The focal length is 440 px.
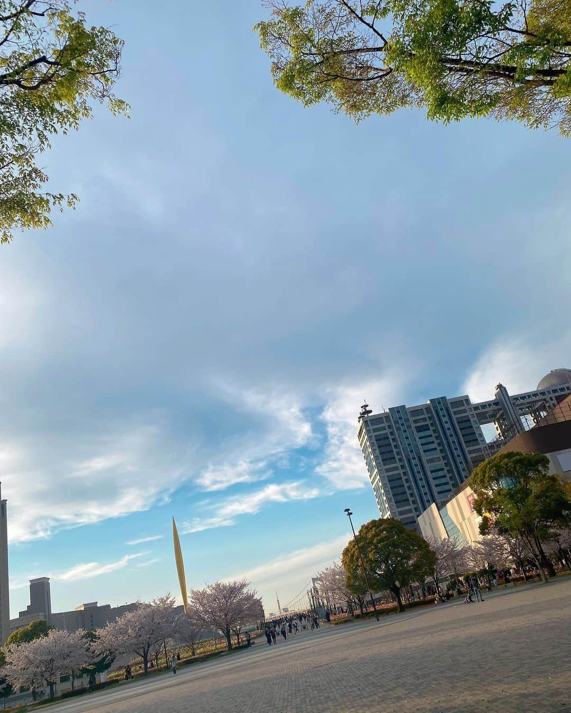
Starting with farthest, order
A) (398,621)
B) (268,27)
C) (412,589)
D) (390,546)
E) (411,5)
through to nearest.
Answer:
(412,589), (390,546), (398,621), (268,27), (411,5)

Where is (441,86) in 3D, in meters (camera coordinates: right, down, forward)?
(3.16, -5.46, 8.96)

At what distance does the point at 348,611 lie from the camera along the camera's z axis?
210ft

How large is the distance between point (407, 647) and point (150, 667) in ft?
177

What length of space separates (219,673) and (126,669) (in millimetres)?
27836

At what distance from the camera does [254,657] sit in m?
29.5

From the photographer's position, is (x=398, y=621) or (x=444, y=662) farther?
(x=398, y=621)

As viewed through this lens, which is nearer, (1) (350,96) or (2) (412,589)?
(1) (350,96)

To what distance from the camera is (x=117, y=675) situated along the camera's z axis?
51.4 meters

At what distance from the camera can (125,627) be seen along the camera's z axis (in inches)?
1882

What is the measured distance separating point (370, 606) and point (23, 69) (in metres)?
71.7

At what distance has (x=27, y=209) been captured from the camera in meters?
10.1

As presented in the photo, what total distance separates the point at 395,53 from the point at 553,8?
3170mm

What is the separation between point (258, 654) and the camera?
32.3m

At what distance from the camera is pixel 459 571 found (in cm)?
5391

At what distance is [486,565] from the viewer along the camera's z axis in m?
49.8

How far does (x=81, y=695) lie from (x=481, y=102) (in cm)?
5152

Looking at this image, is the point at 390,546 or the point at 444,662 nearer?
the point at 444,662

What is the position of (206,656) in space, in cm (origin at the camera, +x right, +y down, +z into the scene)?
(-776, 2944, 4350)

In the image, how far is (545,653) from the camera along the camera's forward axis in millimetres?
9219

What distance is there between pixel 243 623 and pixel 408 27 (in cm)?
5849

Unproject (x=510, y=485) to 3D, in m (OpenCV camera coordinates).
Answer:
(19.66, 11.23, 38.66)

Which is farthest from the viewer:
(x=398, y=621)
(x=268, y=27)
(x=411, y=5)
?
(x=398, y=621)
